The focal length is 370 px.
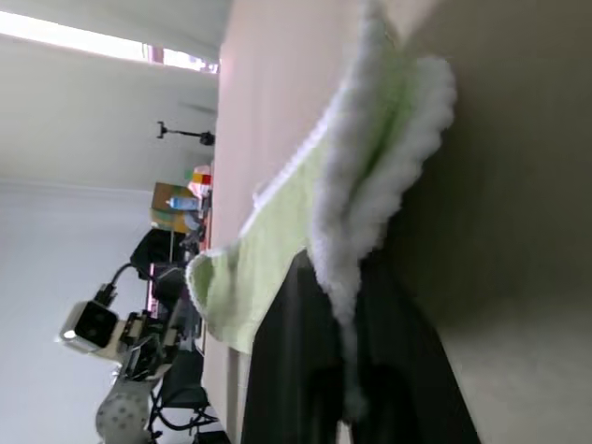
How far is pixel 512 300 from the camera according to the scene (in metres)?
0.084

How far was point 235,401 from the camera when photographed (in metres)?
0.401

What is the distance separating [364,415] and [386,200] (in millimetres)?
39

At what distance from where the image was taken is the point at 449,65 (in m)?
0.095

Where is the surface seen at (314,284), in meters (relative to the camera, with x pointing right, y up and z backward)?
(0.003, -0.011, -0.065)

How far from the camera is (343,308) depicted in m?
0.064

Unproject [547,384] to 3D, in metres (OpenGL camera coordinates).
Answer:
(0.054, -0.035, -0.077)

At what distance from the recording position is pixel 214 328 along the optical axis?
0.998 ft

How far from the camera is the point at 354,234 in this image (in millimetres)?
71

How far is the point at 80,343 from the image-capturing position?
0.366 metres

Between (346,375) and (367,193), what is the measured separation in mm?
34

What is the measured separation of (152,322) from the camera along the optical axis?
1.307 ft

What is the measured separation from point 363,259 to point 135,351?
14.96 inches

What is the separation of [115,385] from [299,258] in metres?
0.451

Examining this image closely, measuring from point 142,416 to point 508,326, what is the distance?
457mm

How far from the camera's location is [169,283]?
0.405 metres

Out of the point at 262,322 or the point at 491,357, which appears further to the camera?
the point at 491,357

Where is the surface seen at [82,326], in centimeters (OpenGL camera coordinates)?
(-21.5, -10.6, -36.5)
